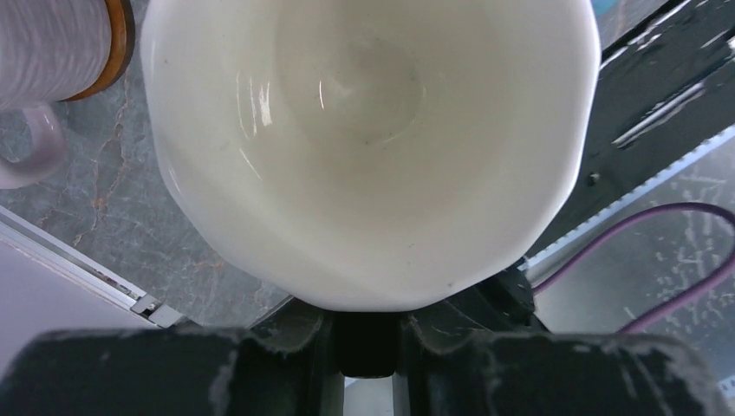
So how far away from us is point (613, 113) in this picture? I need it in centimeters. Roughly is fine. 28cm.
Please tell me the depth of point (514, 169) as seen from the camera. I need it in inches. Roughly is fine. 3in.
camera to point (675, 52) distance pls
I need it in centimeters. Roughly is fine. 27cm.
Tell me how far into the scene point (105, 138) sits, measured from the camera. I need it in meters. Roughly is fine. 0.26m.
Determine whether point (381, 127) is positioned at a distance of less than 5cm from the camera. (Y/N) N.
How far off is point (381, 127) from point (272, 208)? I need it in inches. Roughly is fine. 2in.
